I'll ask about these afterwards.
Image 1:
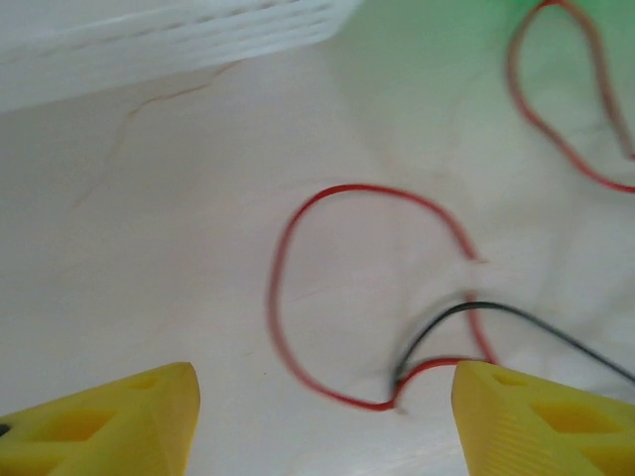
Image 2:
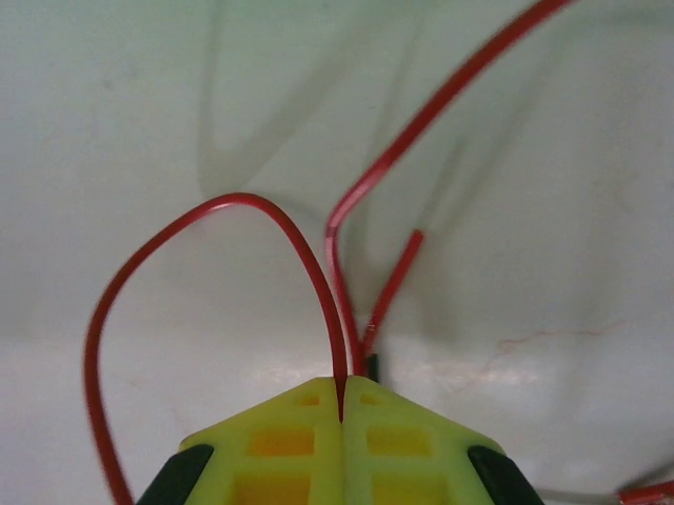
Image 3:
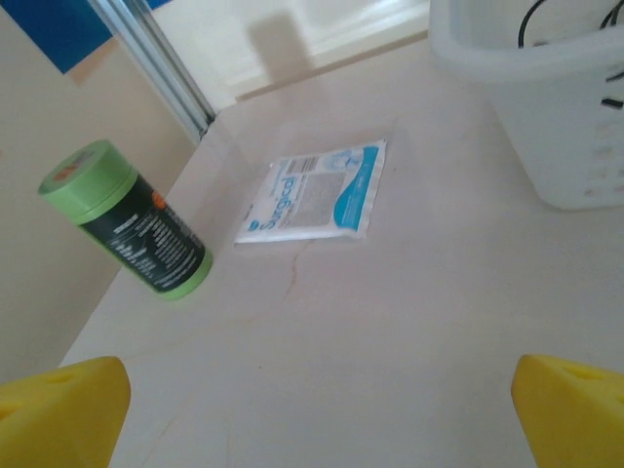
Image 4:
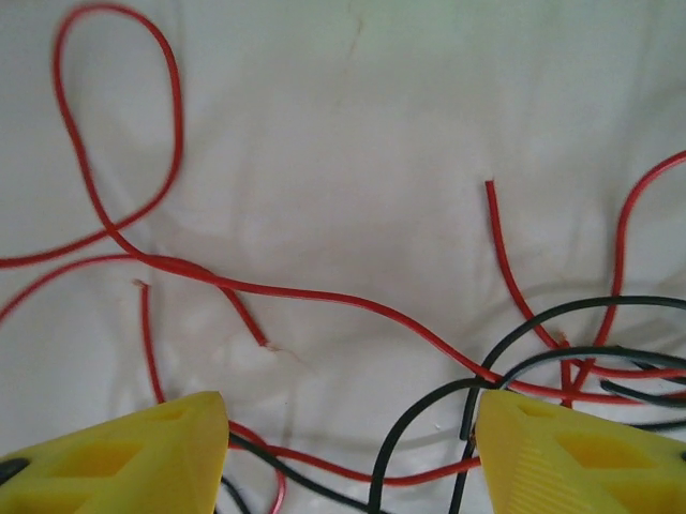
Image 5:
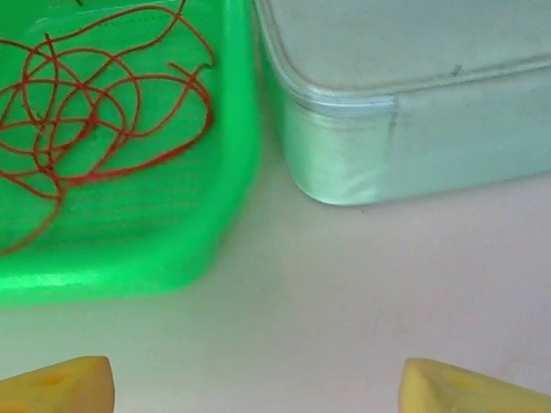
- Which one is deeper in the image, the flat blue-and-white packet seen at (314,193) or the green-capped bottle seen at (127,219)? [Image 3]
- The flat blue-and-white packet
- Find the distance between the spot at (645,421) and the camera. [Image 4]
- 154 mm
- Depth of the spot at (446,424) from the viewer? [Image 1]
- 183 mm
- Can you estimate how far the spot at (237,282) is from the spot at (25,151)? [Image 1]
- 120 mm
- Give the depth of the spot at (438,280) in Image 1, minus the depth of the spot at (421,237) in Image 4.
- 28 mm
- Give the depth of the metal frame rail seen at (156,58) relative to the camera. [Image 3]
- 486 mm
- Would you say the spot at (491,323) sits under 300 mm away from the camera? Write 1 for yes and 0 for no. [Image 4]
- 1
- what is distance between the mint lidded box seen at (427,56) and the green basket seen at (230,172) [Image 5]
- 121 mm
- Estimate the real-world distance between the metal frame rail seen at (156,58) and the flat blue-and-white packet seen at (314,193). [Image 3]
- 348 mm
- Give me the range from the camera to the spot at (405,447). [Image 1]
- 181 mm
